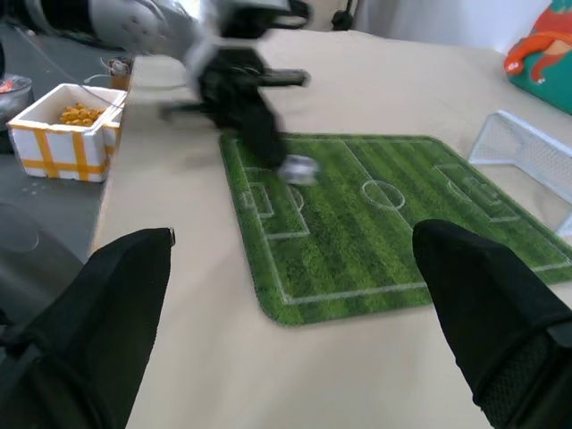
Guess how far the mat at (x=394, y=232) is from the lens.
0.236 metres
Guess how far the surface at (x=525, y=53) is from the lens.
0.570 metres
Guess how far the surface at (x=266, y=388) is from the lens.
0.144 metres
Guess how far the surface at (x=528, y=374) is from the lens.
0.061 metres
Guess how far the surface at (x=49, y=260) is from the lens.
0.367 metres
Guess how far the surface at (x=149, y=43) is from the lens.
0.309 metres
